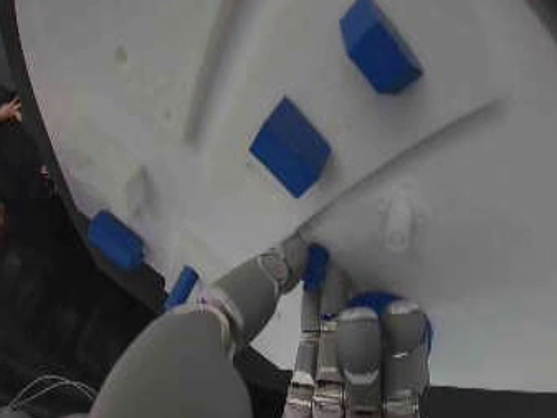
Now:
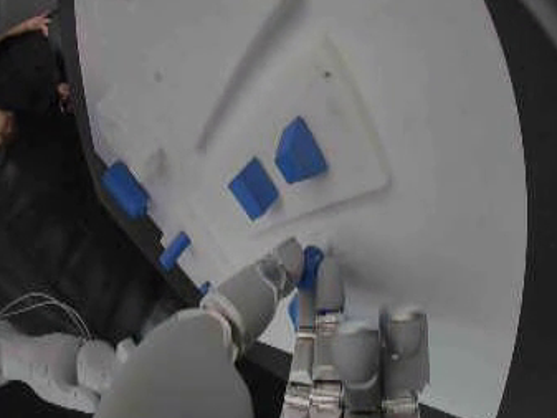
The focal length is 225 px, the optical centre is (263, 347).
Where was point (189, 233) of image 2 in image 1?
[194, 266]
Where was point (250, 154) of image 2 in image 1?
[275, 97]
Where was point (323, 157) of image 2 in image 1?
[413, 55]
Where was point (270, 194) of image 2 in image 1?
[318, 149]
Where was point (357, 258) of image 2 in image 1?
[452, 221]
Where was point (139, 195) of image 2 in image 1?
[131, 241]
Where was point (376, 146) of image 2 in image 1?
[482, 31]
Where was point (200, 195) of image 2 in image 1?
[203, 209]
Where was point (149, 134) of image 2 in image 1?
[125, 151]
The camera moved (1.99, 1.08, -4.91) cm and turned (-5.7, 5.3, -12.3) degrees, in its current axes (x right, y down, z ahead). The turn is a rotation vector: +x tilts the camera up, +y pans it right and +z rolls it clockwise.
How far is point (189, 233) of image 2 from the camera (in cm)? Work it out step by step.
Same point in image 1: (194, 266)
Lens distortion: too large to triangulate
Depth ~ 21.9 cm
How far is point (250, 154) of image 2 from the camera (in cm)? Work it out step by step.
Same point in image 1: (275, 97)
Lens distortion: too large to triangulate
Depth ~ 9.9 cm
